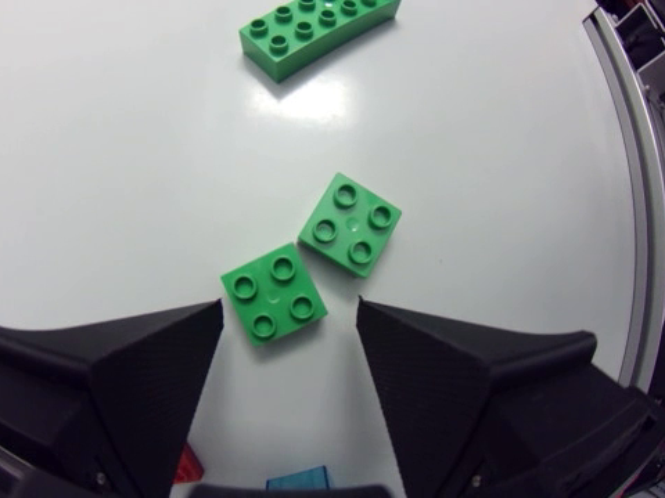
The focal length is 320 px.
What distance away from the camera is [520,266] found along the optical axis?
6.06 inches

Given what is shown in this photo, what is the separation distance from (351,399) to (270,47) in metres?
0.168

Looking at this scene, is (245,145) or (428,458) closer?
(428,458)

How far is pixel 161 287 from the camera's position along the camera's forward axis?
0.128 m

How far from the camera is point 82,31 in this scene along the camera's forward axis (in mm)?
127

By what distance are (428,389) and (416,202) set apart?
95 millimetres

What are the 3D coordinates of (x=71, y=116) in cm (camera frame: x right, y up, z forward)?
(-15.1, 7.6, 12.4)

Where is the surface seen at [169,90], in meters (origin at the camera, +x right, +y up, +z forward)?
(-0.084, 0.083, 0.134)

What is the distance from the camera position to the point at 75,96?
125mm

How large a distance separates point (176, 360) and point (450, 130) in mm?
164

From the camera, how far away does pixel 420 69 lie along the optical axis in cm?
15.5

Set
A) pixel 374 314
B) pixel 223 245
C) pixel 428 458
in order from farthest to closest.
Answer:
1. pixel 223 245
2. pixel 374 314
3. pixel 428 458

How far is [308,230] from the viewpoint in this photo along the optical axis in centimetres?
11.8

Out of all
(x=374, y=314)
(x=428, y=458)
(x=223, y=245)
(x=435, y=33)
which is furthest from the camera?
(x=435, y=33)

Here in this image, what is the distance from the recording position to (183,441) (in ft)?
0.279

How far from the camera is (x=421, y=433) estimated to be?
0.246 feet

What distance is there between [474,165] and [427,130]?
32 millimetres

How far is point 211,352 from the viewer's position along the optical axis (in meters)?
0.114

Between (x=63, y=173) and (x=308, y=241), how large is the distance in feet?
0.468

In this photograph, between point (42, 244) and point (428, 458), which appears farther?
point (42, 244)

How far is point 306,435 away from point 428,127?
6.50 inches

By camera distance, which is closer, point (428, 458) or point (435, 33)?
point (428, 458)

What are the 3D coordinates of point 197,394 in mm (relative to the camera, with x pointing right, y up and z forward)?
(-48, -55, 100)
